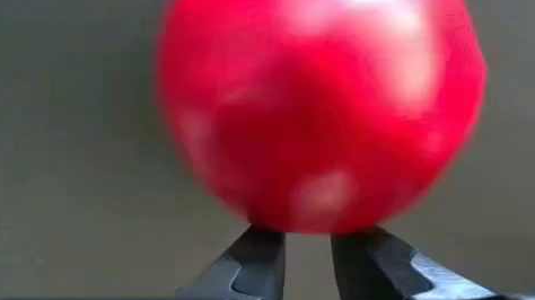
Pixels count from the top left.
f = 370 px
Q1. Determine whether the fruit at [317, 87] is within 10 centimeters of the end-effector fingertips.
(1) Yes
(2) No
A1. (1)

